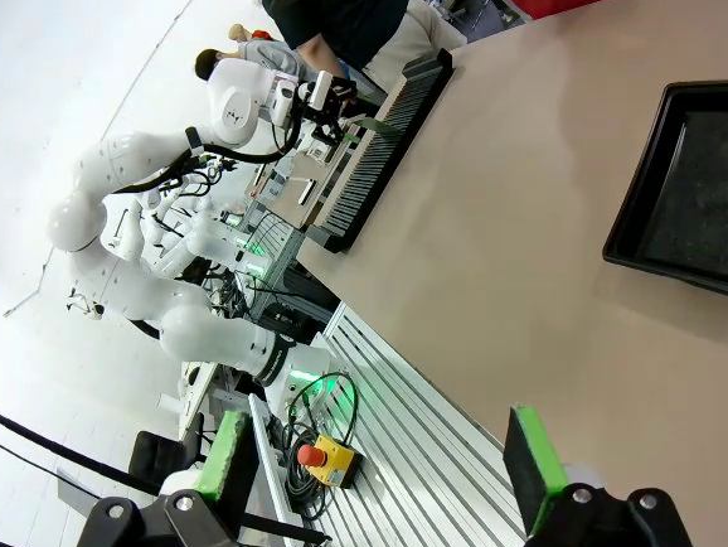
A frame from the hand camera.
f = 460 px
Query: How far away does pixel (34, 500) sit from the point where this was shot?
Result: 210.6 centimetres
Query: What's the distance to pixel (499, 395) from the camera position?
Result: 39.4 centimetres
Query: I'm trying to figure out how much farther back pixel (207, 324) is than pixel (316, 451). Any idea?
Result: 15.3 centimetres
Query: Camera distance of pixel (640, 77)?
Result: 39.9 centimetres
Query: Quick check: how far is pixel (207, 324) from pixel (34, 500)?
Result: 256.2 centimetres
Query: Checking: how far is pixel (569, 226) from my camera right now?
Result: 41.5 centimetres
